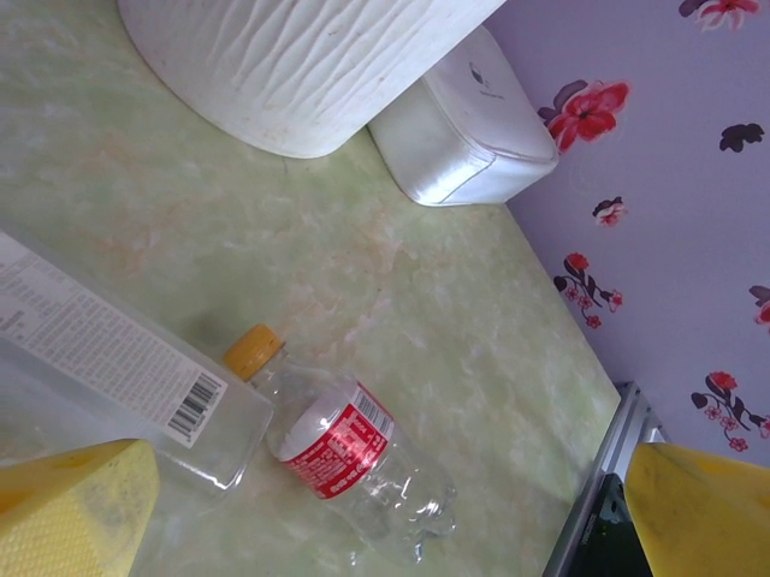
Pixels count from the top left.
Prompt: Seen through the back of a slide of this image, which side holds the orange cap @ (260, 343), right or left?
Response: Right

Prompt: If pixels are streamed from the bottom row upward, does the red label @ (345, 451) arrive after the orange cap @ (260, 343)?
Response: No

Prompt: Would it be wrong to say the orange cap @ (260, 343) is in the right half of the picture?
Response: Yes

